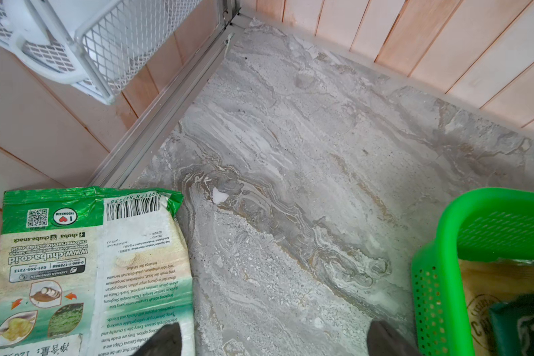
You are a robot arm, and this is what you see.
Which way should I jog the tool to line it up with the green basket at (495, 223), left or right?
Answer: right
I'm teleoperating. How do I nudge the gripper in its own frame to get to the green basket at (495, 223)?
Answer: right: 22.2 centimetres; down: 3.1 centimetres; forward: 12.9 centimetres
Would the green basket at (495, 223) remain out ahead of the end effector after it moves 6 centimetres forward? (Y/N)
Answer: Y
